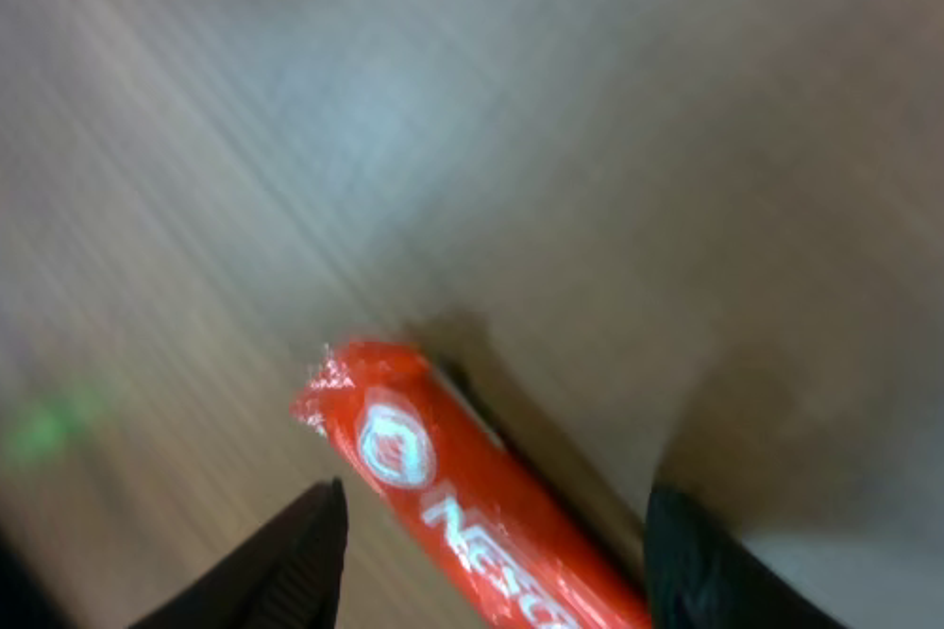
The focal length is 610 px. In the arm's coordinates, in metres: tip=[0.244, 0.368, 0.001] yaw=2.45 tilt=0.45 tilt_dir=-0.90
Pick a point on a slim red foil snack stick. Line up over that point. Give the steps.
Slim red foil snack stick: pixel (482, 514)
Spot straight below the gripper: (498, 505)
Offset right in the picture ≈ -0.002 m
Offset up in the picture ≈ -0.002 m
Picture right, in the arm's axes = (cos(yaw), sin(yaw)) = (cos(2.45), sin(2.45)) = (-0.770, 0.638)
Picture up, in the arm's axes = (-sin(yaw), cos(yaw)) = (-0.638, -0.770)
Move = offset right × picture right + offset up × picture up = -0.002 × (-0.770, 0.638) + (-0.002) × (-0.638, -0.770) = (0.003, 0.000) m
Goal = tip + move = (0.244, 0.368) + (0.003, 0.000) = (0.247, 0.368) m
Length of the move = √(0.003² + 0.000²) = 0.003 m
Lined up already (within 0.02 m)? 0.003 < 0.02, so yes
